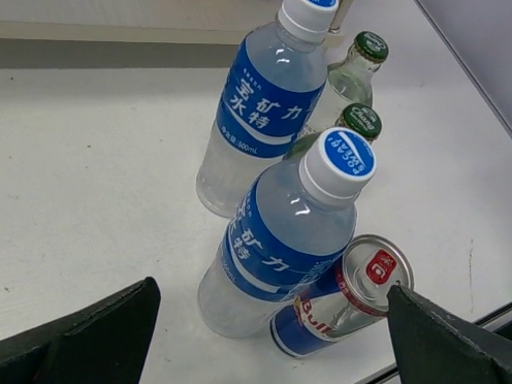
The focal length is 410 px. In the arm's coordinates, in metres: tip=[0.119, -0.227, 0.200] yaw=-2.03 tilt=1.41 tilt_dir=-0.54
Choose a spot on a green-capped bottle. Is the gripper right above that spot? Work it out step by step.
Green-capped bottle: at (349, 75)
Going straight down, the gripper lands at: (178, 380)
Offset right in the image ≈ 0.073 m
Offset up in the image ≈ 0.205 m
Image right, in the arm's axes = (cos(yaw), sin(yaw)) = (cos(-2.03), sin(-2.03)) = (-0.443, -0.896)
Image up, in the arm's axes = (-sin(yaw), cos(yaw)) = (0.896, -0.443)
Move = offset right * image right + offset up * image up = 0.073 * (-0.443, -0.896) + 0.205 * (0.896, -0.443) = (0.151, -0.156) m
New position = tip + move = (0.119, -0.227) + (0.151, -0.156) = (0.270, -0.383) m
Length of the move = sqrt(0.151^2 + (-0.156)^2) = 0.217 m
Lined up (within 0.02 m)? 0.217 >= 0.02, so no
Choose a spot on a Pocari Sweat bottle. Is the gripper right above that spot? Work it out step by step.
Pocari Sweat bottle: at (276, 78)
Going straight down, the gripper lands at: (178, 380)
Offset right in the image ≈ 0.008 m
Offset up in the image ≈ 0.152 m
Image right, in the arm's axes = (cos(yaw), sin(yaw)) = (cos(-2.03), sin(-2.03)) = (-0.443, -0.896)
Image up, in the arm's axes = (-sin(yaw), cos(yaw)) = (0.896, -0.443)
Move = offset right * image right + offset up * image up = 0.008 * (-0.443, -0.896) + 0.152 * (0.896, -0.443) = (0.133, -0.075) m
New position = tip + move = (0.119, -0.227) + (0.133, -0.075) = (0.252, -0.302) m
Length of the move = sqrt(0.133^2 + (-0.075)^2) = 0.153 m
Lined up (within 0.02 m)? 0.153 >= 0.02, so no
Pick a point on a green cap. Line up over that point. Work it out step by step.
Green cap: at (368, 42)
Going straight down, the gripper lands at: (178, 380)
Offset right in the image ≈ 0.074 m
Offset up in the image ≈ 0.213 m
Image right, in the arm's axes = (cos(yaw), sin(yaw)) = (cos(-2.03), sin(-2.03)) = (-0.443, -0.896)
Image up, in the arm's axes = (-sin(yaw), cos(yaw)) = (0.896, -0.443)
Move = offset right * image right + offset up * image up = 0.074 * (-0.443, -0.896) + 0.213 * (0.896, -0.443) = (0.158, -0.161) m
New position = tip + move = (0.119, -0.227) + (0.158, -0.161) = (0.277, -0.388) m
Length of the move = sqrt(0.158^2 + (-0.161)^2) = 0.226 m
Lined up to begin with (within 0.02 m)? 0.226 >= 0.02, so no
